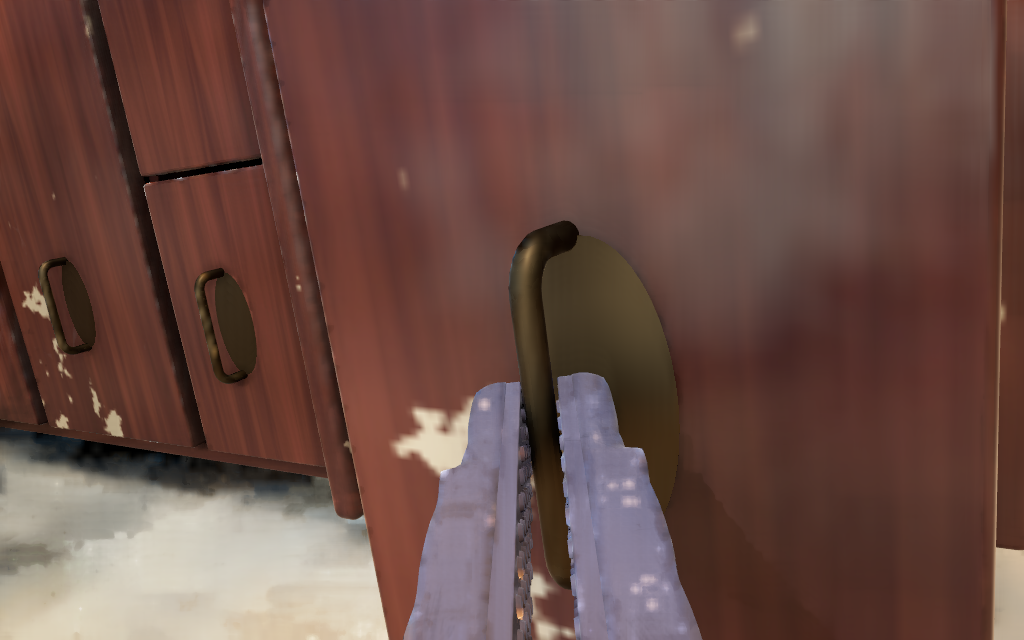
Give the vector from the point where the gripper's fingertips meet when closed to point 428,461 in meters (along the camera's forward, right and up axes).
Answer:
(0.042, -0.032, -0.020)

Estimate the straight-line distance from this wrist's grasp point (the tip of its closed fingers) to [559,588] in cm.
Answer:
6.0

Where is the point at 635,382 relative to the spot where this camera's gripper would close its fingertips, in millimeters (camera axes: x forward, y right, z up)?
(0, 21, 7)

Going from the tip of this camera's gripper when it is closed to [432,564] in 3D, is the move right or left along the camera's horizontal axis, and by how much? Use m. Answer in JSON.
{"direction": "left", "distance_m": 0.019}

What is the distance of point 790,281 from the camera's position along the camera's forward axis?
14.5cm

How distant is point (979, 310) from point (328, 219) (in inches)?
6.19

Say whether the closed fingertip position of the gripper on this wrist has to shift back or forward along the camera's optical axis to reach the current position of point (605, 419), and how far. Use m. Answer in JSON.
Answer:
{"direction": "back", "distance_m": 0.026}

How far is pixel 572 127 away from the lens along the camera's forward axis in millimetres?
160

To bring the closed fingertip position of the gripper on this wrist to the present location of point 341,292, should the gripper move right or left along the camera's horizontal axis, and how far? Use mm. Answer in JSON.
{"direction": "left", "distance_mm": 57}

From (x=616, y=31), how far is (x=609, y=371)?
75 millimetres

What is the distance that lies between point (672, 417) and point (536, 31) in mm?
92

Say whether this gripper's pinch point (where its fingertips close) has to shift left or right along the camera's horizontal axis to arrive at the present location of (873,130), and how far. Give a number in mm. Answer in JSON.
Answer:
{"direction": "right", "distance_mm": 59}

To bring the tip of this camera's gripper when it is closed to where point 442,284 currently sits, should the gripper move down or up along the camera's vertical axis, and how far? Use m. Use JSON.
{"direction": "up", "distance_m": 0.031}

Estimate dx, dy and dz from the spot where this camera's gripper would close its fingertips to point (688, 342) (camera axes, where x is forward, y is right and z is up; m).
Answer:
(-0.007, 0.032, 0.016)

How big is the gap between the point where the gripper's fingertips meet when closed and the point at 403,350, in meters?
0.05

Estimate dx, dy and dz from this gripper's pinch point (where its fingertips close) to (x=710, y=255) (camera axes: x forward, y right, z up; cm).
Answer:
(-1.5, 3.5, 3.5)

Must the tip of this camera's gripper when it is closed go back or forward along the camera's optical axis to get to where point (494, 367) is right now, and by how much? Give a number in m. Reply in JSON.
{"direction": "forward", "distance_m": 0.021}

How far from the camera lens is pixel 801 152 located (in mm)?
138

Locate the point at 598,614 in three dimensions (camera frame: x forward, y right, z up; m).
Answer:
(0.090, 0.011, -0.037)

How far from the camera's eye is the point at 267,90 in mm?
454
